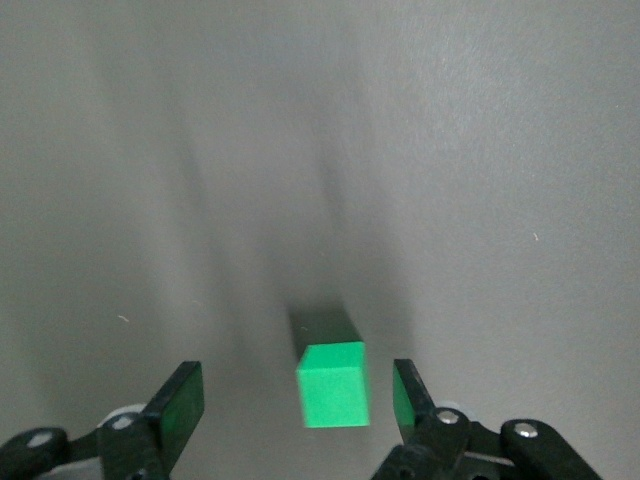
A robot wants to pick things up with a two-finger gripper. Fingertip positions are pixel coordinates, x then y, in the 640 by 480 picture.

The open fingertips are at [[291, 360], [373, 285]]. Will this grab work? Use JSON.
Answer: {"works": false, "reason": "slips"}

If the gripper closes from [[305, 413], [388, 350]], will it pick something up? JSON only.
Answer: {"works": true}

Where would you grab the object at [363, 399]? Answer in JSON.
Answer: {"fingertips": [[291, 378], [385, 372]]}

